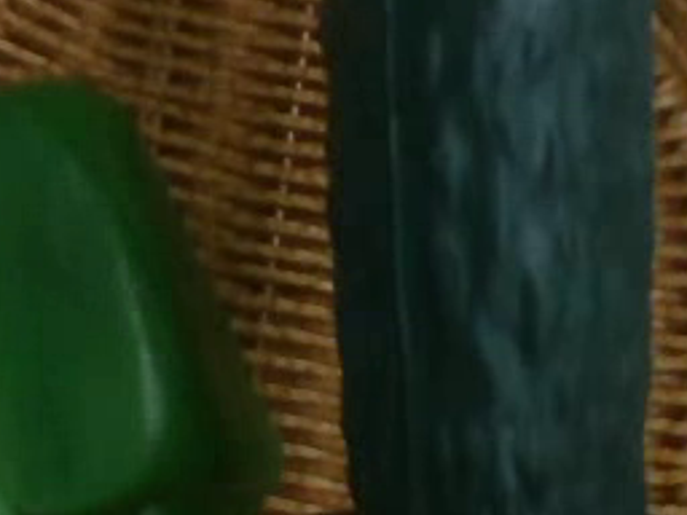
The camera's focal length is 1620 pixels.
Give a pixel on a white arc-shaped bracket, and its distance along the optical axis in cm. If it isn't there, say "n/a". n/a
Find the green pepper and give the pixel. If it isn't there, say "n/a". (25, 355)
